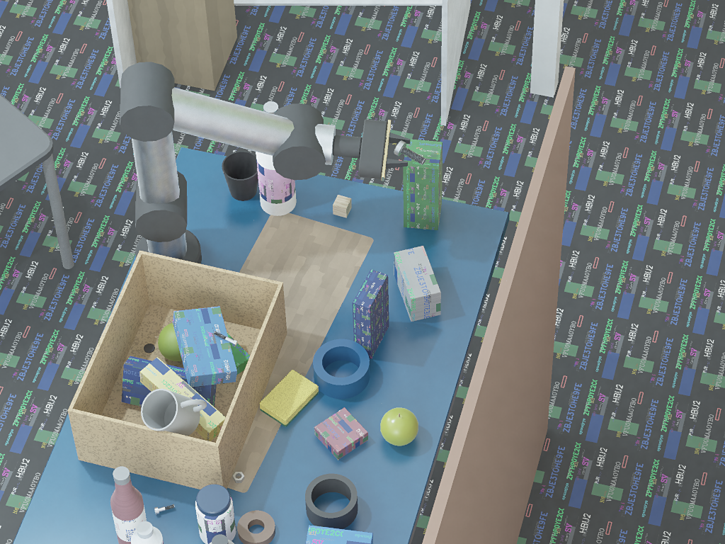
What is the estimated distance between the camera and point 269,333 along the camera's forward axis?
4.460 metres

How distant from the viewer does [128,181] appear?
5.913 m

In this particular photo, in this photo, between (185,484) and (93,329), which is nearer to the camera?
(185,484)

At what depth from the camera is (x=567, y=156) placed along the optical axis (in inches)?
181.11

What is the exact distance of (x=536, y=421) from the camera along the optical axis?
200.66 inches

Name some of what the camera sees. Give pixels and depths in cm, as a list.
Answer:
- box (175, 384): 439.7 cm
- jar (214, 513): 421.6 cm

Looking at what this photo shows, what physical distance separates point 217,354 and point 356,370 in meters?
0.302

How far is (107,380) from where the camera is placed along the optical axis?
4493 millimetres

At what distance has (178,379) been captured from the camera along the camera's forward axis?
4.403 m

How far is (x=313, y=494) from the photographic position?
434.5cm

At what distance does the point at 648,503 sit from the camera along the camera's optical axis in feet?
17.338

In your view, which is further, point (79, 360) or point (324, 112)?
point (324, 112)

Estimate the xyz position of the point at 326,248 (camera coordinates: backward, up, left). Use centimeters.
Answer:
(-474.7, 4.9, 7.6)

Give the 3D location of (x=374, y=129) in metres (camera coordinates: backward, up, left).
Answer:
(-4.494, 0.280, -0.024)

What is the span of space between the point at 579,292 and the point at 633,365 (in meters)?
0.254

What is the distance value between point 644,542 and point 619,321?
0.631m

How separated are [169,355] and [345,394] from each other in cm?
35.9

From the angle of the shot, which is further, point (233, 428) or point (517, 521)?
point (517, 521)
